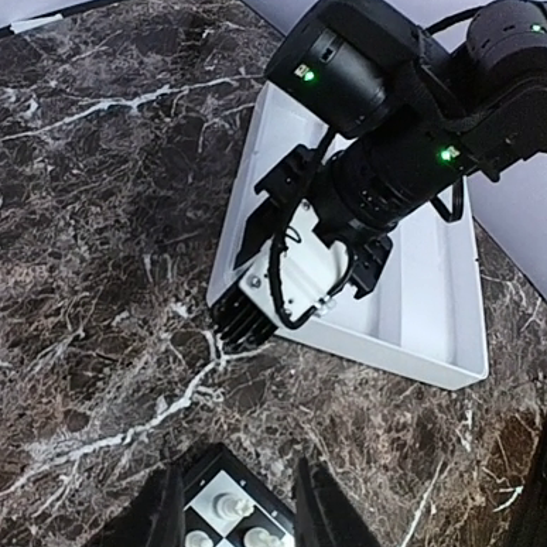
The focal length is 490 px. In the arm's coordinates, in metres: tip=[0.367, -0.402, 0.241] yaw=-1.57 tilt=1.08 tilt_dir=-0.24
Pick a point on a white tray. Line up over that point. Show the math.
White tray: pixel (417, 330)
Spot straight below the gripper: (97, 508)
Gap right in the picture ≈ 0.279 m
Gap up in the picture ≈ 0.159 m
Picture right, in the arm's axes = (cos(yaw), sin(yaw)) = (cos(-1.57), sin(-1.57)) = (0.001, -1.000)
Picture up, in the arm's axes = (-sin(yaw), cos(yaw)) = (1.000, 0.001)
Move = gap right × picture right + gap up × picture up = 0.279 × (0.001, -1.000) + 0.159 × (1.000, 0.001) = (0.159, -0.279) m
Goal = tip + move = (0.367, -0.402) + (0.159, -0.279) = (0.526, -0.681) m
Length of the move = √(0.159² + (-0.279)²) = 0.321 m
Lined up before moving (within 0.02 m)? 0.321 ≥ 0.02, so no
